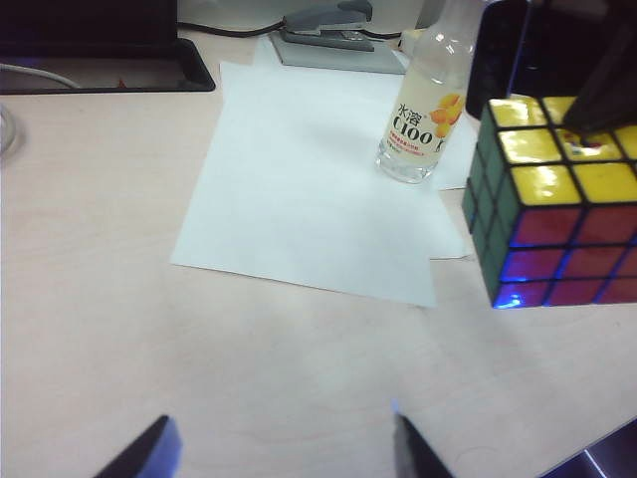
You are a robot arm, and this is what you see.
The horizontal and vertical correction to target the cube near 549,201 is 8 centimetres to the right and 2 centimetres up.
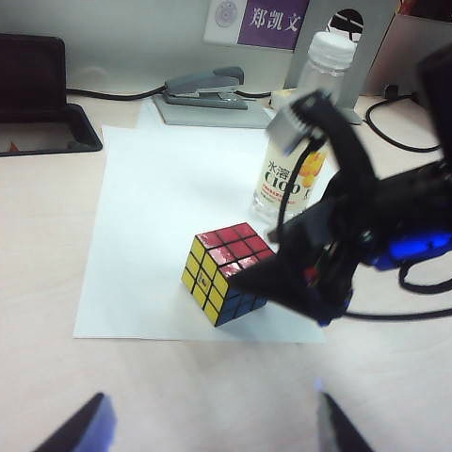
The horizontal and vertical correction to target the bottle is 7 centimetres to the right and 3 centimetres up.
